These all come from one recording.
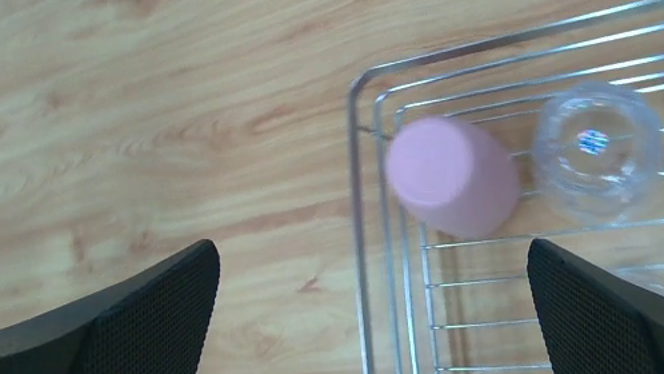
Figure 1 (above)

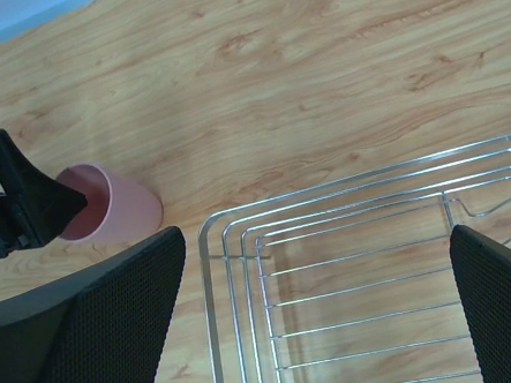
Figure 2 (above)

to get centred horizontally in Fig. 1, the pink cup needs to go left.
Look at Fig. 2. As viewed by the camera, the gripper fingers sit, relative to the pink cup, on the right.
